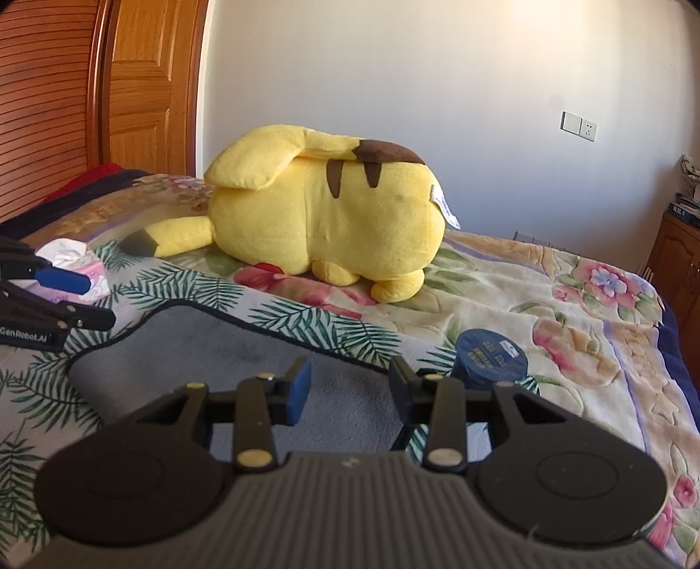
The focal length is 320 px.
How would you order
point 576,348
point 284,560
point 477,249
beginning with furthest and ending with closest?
point 477,249, point 576,348, point 284,560

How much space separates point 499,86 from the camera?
106.4cm

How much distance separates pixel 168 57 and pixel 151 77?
153 mm

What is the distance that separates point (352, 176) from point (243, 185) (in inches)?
6.16

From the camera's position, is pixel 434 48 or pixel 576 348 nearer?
pixel 576 348

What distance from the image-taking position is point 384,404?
264 mm

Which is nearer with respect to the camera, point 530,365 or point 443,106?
point 530,365

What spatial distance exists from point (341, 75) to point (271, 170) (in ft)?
3.74

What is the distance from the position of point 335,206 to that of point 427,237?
5.31 inches

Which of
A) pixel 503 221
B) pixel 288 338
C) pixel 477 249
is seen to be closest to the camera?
pixel 288 338

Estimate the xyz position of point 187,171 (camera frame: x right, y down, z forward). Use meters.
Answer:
(-0.942, -0.664, 1.620)

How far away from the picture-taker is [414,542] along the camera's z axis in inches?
1.42

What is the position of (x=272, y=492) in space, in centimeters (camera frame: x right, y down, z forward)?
(-1.3, 3.5, 4.7)

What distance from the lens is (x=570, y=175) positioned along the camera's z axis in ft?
3.67

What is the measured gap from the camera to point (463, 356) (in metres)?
0.25

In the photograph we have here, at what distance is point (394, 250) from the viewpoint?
0.43 meters

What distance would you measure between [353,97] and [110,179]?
3.506 feet

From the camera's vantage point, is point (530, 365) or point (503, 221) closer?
point (530, 365)

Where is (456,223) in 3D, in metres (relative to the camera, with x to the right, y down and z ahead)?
(0.158, -0.095, 0.465)

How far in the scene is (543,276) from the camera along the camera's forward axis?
0.58m

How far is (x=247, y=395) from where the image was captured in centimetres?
8.1

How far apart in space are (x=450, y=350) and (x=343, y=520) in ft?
1.09

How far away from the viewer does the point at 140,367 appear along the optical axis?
0.25 metres
